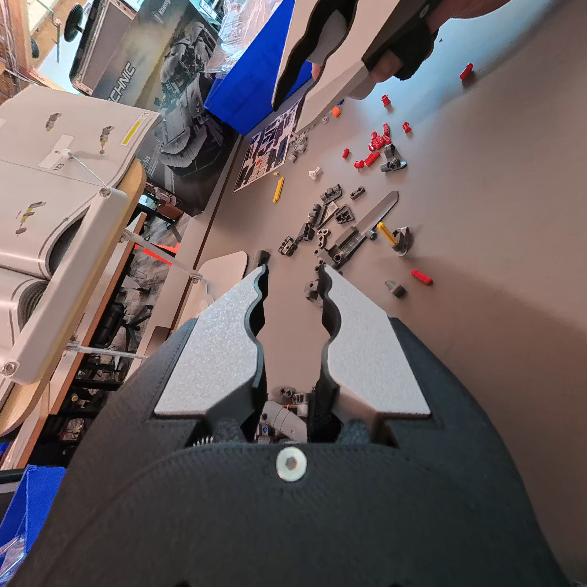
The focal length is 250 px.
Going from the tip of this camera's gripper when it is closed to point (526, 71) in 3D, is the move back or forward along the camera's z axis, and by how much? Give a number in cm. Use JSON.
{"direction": "forward", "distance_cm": 2.6}

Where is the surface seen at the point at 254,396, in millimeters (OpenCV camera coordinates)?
(-11, 30, 72)

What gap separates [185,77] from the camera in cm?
54.1

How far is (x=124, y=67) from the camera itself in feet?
1.558

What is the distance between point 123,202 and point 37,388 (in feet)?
0.678

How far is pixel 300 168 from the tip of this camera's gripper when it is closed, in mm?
262

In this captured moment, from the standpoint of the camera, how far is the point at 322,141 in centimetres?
34.0

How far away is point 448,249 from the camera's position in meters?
0.170

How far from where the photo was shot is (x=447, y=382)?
6.9 cm

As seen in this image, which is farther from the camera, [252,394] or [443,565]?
[252,394]

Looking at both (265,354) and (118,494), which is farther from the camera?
(265,354)

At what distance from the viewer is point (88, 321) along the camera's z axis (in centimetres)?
145.4

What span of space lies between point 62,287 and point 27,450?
1654 mm

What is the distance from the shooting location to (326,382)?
7.1cm

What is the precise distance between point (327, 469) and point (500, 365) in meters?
0.132

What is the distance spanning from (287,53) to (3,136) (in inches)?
14.36

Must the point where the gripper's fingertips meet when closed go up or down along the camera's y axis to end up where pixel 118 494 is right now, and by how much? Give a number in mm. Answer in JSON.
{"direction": "down", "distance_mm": 52}

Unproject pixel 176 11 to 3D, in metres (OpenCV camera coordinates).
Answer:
(-0.243, -0.587, 0.512)

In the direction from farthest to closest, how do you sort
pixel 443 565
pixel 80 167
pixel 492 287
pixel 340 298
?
pixel 80 167 > pixel 492 287 > pixel 340 298 > pixel 443 565

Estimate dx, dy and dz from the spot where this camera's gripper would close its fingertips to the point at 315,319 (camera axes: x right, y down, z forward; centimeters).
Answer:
(2.1, 4.0, 7.9)

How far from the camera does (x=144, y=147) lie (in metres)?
0.514

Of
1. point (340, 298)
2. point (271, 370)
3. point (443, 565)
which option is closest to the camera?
point (443, 565)

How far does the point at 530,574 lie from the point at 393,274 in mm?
170

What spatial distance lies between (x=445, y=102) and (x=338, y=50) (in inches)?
4.59

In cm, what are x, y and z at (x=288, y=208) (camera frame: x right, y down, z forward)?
(-0.7, -11.7, 33.9)

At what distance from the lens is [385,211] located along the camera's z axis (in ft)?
0.718

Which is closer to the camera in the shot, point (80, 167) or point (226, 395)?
point (226, 395)
